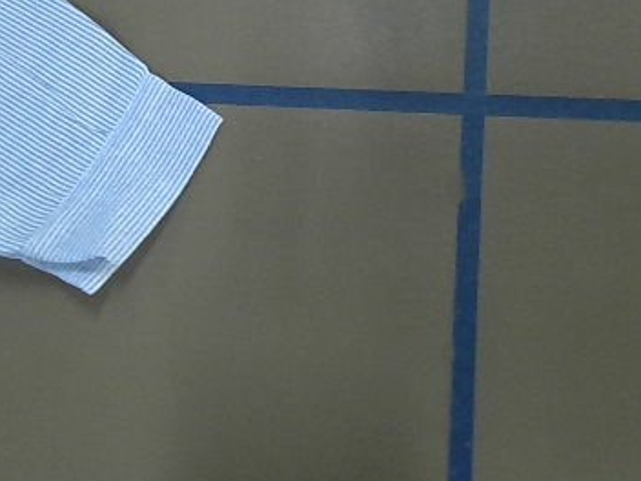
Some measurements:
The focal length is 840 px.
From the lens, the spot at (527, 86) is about 377 mm away.
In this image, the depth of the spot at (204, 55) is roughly 396 mm.
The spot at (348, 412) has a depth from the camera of 364 mm.
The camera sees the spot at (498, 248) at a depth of 368 mm.
